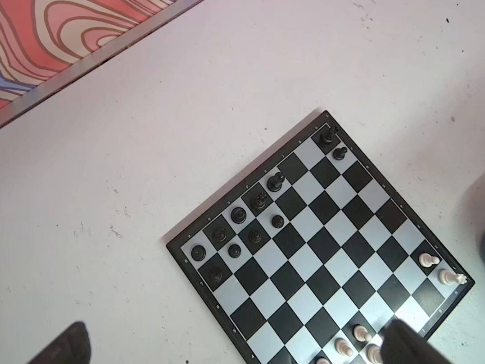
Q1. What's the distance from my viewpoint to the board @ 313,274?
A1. 37.7 centimetres

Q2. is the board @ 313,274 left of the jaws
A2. Nope

